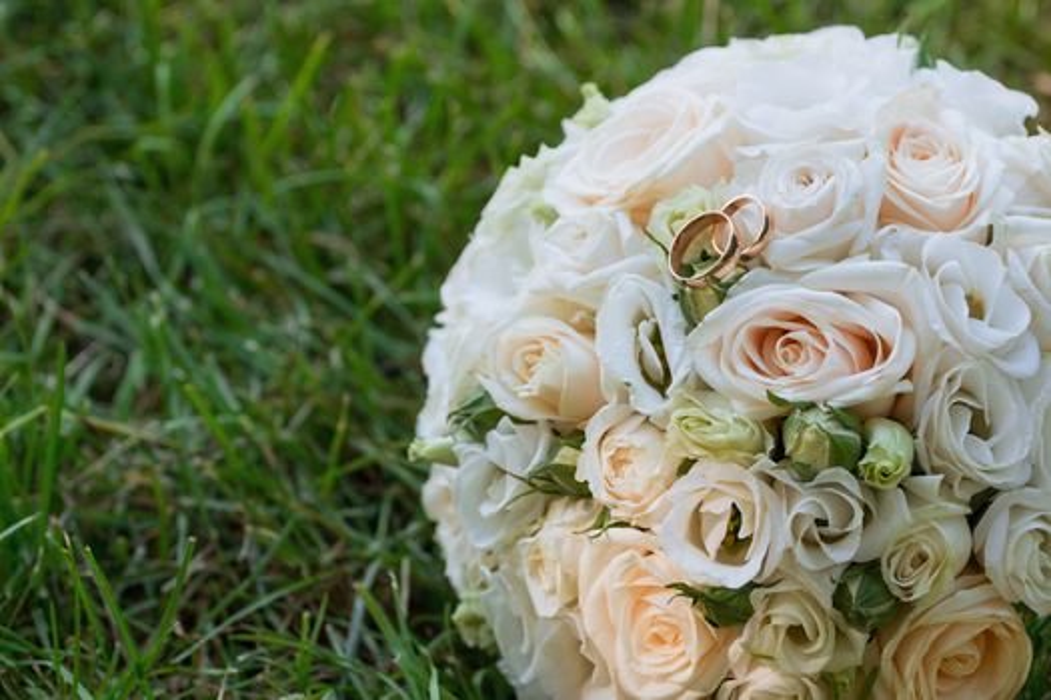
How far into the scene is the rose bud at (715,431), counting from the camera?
72.5 cm.

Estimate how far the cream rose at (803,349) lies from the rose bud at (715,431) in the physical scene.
3.5 cm.

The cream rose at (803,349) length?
6.4 cm.

